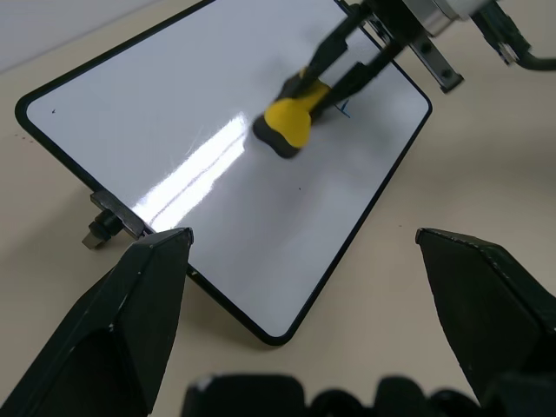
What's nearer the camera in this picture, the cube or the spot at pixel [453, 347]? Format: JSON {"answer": null}
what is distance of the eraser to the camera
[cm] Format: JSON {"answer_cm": 23.0}
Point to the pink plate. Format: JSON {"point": null}
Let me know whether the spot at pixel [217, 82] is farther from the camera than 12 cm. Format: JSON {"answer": true}
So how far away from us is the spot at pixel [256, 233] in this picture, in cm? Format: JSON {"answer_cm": 21.8}
